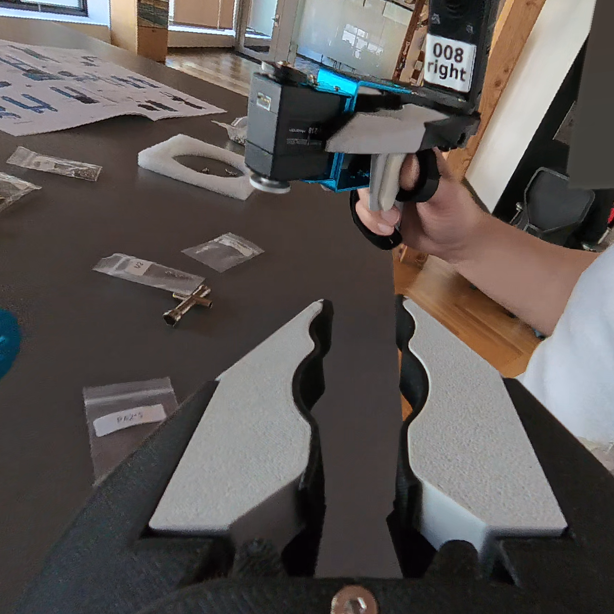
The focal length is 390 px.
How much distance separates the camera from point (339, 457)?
0.214 m

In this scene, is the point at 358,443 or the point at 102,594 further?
the point at 358,443

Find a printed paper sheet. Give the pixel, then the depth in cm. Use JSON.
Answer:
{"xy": [26, 82], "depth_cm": 55.3}

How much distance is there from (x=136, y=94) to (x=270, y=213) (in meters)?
0.393

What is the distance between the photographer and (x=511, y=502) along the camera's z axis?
6.0cm

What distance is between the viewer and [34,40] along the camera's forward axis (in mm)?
782

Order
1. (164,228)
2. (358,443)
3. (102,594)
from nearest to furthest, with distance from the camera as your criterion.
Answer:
1. (102,594)
2. (358,443)
3. (164,228)

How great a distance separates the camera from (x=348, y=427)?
23.4 centimetres

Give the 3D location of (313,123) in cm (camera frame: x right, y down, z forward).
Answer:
(0.5, -8.6, 19.6)

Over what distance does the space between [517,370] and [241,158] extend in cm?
229.0

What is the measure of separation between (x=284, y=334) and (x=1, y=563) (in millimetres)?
135

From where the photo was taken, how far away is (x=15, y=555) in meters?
0.153

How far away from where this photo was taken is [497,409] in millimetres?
78

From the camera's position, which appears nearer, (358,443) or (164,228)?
(358,443)

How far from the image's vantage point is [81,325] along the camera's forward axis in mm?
254

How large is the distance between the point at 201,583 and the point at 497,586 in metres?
0.040

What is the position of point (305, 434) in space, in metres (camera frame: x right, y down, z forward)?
(0.000, 0.026, 0.079)

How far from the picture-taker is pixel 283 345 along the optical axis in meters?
0.108

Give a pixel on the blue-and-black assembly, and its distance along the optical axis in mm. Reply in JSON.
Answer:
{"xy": [299, 138], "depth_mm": 194}

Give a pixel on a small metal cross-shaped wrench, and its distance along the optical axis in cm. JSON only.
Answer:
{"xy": [187, 307], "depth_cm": 28.1}
